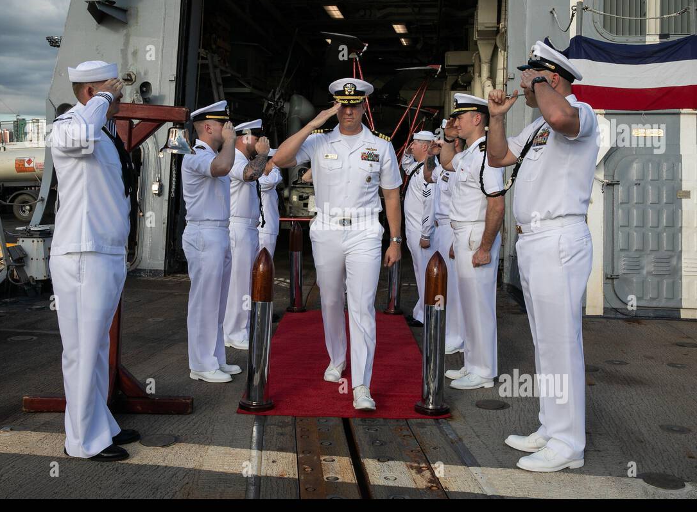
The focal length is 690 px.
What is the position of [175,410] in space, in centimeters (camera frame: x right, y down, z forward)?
(-114, 102, 459)

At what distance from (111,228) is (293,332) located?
3945mm

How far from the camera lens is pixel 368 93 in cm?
499

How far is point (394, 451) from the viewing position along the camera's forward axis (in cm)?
397

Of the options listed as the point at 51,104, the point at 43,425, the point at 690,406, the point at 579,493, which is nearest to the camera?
the point at 579,493

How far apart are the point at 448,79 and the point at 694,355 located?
46.7 ft

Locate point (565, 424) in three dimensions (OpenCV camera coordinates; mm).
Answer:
(1183, 922, 3805)

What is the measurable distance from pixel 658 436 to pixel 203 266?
348cm

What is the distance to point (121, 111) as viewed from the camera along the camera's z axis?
4.48 m

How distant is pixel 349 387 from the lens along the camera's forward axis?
5290 mm

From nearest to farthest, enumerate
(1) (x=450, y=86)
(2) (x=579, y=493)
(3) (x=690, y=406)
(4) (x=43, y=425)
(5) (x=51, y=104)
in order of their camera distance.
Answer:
(2) (x=579, y=493), (4) (x=43, y=425), (3) (x=690, y=406), (5) (x=51, y=104), (1) (x=450, y=86)

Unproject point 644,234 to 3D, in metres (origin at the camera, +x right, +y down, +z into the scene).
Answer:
(3.76, -0.27, 8.85)

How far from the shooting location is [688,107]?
28.4 feet

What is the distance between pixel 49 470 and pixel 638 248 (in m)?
7.54

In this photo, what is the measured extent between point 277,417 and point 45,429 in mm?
1419

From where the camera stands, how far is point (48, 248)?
30.0 feet

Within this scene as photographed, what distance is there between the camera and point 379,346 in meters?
6.92

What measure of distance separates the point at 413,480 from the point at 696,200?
22.5ft

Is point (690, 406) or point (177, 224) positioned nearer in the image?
point (690, 406)

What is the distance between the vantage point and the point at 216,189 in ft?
18.4

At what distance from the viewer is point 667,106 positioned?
870 cm

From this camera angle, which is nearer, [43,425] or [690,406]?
[43,425]

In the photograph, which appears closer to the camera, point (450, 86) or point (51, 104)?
point (51, 104)
